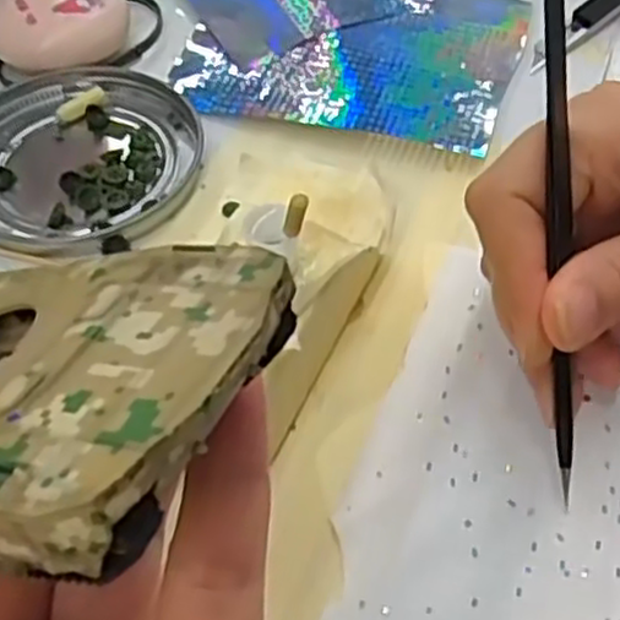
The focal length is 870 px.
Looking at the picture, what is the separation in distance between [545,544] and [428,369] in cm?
5.9

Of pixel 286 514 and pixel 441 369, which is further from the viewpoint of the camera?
pixel 441 369

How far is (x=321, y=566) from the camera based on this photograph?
22.1 cm

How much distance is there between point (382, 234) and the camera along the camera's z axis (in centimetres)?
23.7

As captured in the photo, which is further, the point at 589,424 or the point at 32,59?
the point at 32,59

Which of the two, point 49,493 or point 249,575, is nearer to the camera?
point 49,493

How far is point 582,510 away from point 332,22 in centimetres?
20.9

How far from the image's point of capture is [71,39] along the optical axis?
319mm

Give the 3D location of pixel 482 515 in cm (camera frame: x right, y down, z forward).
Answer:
(4.5, 5.3, 22.6)

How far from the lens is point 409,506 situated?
9.01 inches

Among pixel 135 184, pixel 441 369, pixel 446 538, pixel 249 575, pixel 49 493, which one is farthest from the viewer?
pixel 135 184

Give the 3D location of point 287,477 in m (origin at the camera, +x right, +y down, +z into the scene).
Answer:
(-0.005, 0.043, 0.235)

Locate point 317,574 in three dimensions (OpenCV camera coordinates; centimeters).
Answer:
(0.3, 6.4, 22.0)

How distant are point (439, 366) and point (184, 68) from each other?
0.160m

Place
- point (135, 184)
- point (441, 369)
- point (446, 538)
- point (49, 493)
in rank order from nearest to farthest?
point (49, 493) < point (446, 538) < point (441, 369) < point (135, 184)

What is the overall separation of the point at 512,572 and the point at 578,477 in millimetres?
31

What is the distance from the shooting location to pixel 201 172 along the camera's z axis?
30.2 centimetres

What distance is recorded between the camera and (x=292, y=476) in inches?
9.23

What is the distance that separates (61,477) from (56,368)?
22 mm

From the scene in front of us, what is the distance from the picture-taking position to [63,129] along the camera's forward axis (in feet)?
1.035

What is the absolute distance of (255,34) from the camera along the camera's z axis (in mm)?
334

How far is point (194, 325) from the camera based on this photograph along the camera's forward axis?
122 mm

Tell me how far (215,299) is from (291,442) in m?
0.122
